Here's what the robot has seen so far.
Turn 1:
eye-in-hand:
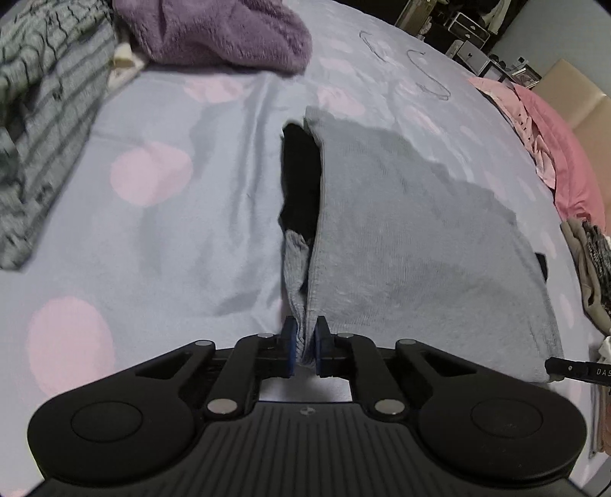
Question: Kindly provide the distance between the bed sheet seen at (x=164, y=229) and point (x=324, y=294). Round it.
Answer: ~12 centimetres

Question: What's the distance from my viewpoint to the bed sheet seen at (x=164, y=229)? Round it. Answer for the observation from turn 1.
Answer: ~18 centimetres

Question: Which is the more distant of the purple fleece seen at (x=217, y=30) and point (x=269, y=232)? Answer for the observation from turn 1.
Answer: the purple fleece seen at (x=217, y=30)

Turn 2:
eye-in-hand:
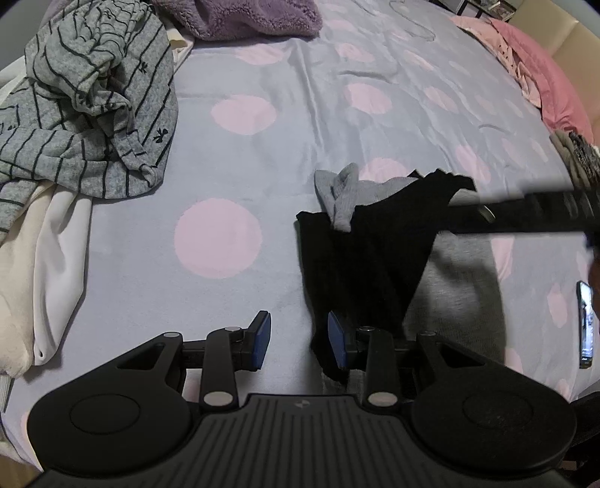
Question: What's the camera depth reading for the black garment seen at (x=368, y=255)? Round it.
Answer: ~21 centimetres

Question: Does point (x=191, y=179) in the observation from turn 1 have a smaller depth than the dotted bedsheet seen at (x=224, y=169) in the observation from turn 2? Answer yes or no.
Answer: yes

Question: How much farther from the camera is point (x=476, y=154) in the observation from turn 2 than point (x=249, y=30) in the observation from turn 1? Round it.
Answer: 8 centimetres

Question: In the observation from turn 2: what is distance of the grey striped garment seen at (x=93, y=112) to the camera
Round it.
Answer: ~17 centimetres

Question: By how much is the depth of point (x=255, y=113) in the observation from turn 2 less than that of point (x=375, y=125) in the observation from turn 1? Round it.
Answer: 8 centimetres

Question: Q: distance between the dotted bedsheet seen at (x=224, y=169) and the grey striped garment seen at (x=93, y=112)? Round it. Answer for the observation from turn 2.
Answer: ~14 centimetres

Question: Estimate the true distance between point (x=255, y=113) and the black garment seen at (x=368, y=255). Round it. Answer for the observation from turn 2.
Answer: ~20 centimetres

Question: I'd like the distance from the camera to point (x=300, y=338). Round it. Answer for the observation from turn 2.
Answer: ~21 centimetres

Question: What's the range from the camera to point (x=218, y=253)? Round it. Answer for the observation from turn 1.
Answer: ~19 centimetres

